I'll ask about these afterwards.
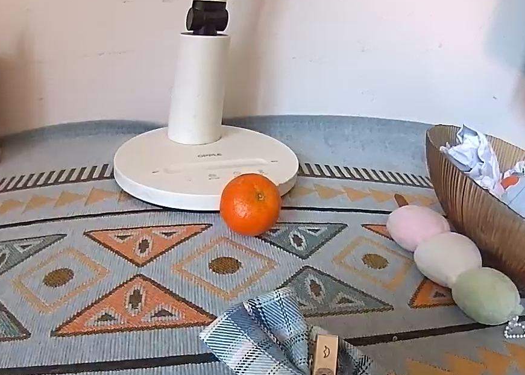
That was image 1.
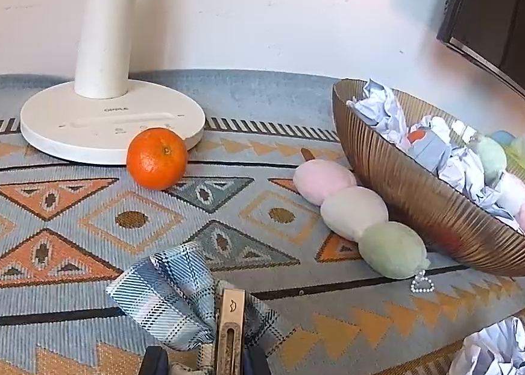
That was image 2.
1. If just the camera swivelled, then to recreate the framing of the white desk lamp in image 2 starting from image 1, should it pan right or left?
right
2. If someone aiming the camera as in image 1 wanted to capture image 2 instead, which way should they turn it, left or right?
right
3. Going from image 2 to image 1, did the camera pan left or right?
left
